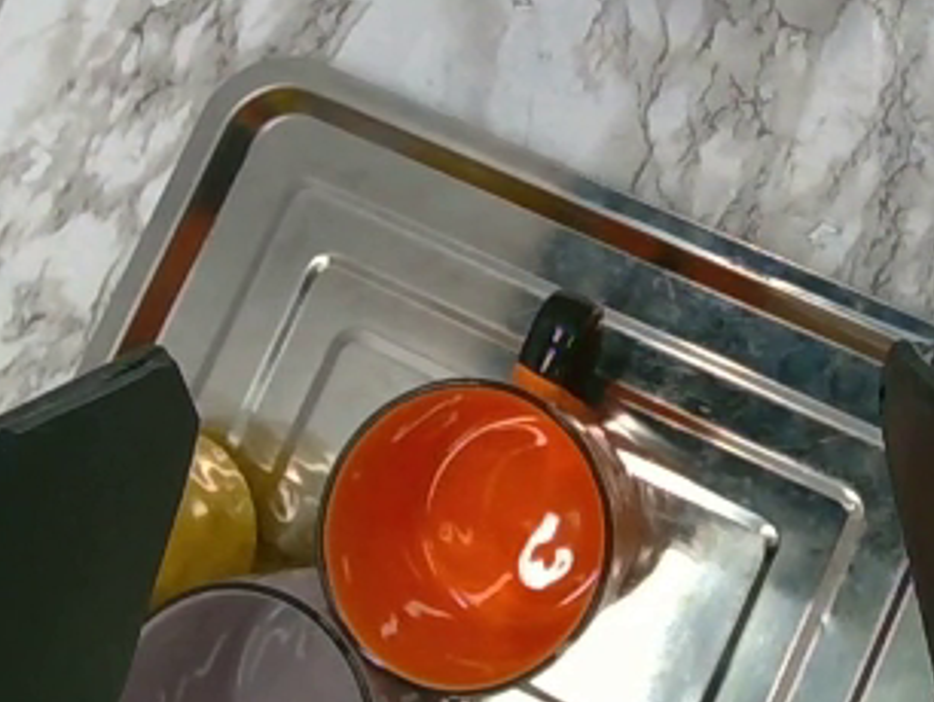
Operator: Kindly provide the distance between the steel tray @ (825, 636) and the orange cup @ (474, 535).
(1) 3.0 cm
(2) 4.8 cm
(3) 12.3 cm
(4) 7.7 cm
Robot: 3
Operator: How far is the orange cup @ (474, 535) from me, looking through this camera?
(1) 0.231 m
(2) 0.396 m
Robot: 2
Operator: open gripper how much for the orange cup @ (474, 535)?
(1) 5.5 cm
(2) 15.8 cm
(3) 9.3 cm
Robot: 3
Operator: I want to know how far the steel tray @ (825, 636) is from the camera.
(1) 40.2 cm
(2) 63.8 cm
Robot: 1
